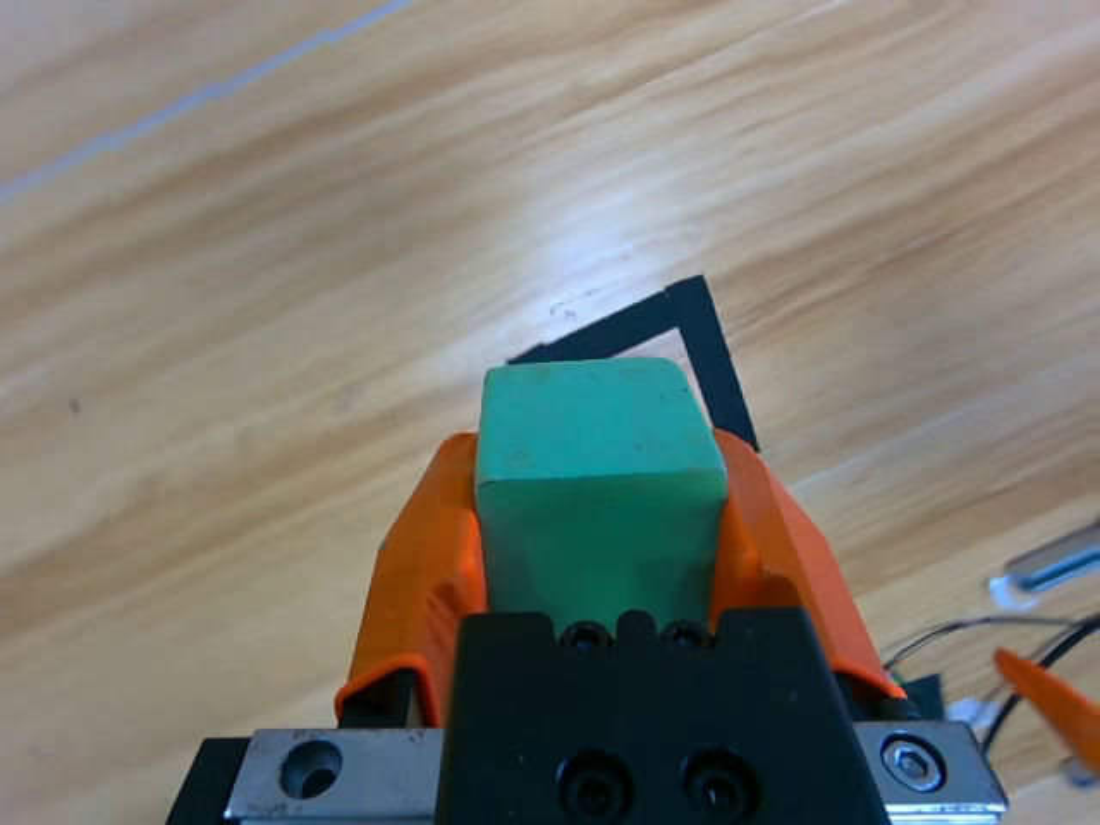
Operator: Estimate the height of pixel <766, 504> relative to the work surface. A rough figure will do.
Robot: It's 22 cm up.
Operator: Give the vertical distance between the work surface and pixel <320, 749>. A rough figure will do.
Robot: Its height is 25 cm.
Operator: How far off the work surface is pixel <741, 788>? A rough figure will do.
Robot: Its height is 27 cm.
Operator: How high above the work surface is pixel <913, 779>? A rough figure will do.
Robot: Its height is 27 cm.
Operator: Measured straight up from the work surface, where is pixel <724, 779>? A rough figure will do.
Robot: It's 27 cm up.
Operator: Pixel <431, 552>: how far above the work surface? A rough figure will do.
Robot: It's 22 cm up.
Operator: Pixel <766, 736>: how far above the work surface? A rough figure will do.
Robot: Its height is 27 cm.
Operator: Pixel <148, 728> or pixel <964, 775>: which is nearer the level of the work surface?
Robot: Pixel <148, 728> is lower.
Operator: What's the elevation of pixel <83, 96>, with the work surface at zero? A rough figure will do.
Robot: It's 0 cm up.
